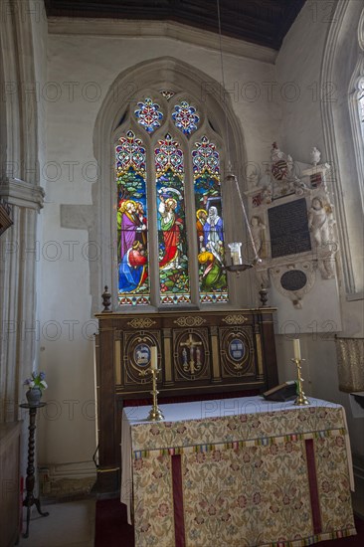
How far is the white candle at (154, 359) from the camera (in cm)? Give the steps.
Endpoints: (154, 345), (154, 370)
Real span ≈ 19.6 cm
Apparent span = 370 − 345 = 25 px
Focal length ≈ 400 px
Depth = focal length × real span ÷ apparent span = 400 × 19.6 ÷ 25 = 313.6 cm
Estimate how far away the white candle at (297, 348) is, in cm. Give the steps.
Endpoints: (296, 338), (297, 360)
Real span ≈ 19.4 cm
Apparent span = √((297 − 296)² + (360 − 338)²) = 22 px
Depth = focal length × real span ÷ apparent span = 400 × 19.4 ÷ 22 = 352.7 cm
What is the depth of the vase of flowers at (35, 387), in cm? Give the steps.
Endpoints: (33, 372), (38, 405)
Real span ≈ 33.1 cm
Apparent span = √((38 − 33)² + (405 − 372)²) = 33 px
Depth = focal length × real span ÷ apparent span = 400 × 33.1 ÷ 33 = 401.2 cm
